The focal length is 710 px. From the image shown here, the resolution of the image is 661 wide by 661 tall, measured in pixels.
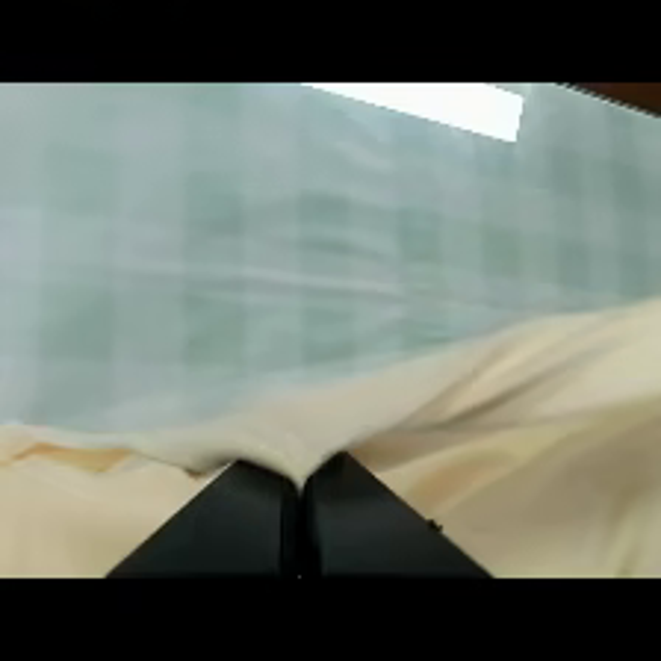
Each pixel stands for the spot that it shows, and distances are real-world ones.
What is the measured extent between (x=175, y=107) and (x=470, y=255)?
22.6cm

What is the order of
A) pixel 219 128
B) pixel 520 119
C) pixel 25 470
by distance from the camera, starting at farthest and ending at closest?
pixel 520 119 → pixel 219 128 → pixel 25 470

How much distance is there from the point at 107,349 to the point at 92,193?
3.38 inches

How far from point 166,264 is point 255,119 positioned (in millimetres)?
113

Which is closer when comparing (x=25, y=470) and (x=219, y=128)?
(x=25, y=470)

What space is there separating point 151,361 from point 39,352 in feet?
0.187

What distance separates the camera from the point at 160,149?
1.329ft

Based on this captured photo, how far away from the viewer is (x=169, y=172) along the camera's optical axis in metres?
0.405

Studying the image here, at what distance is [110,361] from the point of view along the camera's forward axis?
0.371 m

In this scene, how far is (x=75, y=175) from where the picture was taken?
0.379 m

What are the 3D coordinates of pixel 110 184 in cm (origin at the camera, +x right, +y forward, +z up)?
(-10.8, 38.8, 8.6)

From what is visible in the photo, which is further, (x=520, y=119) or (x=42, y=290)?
(x=520, y=119)

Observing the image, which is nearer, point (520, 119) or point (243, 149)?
point (243, 149)

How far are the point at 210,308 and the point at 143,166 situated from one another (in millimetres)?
88

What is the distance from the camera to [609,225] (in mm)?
579

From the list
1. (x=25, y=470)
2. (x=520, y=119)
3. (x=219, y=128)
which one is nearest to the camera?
(x=25, y=470)

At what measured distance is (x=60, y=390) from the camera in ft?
1.170

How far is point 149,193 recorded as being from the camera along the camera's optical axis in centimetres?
39.7

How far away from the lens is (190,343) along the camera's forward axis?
0.394 metres

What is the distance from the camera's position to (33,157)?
0.371 meters

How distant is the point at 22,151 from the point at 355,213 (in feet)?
0.666

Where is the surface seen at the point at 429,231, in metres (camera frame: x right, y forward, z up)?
(0.084, 0.489, 0.076)

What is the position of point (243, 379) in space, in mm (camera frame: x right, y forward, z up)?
(-37, 405, -21)
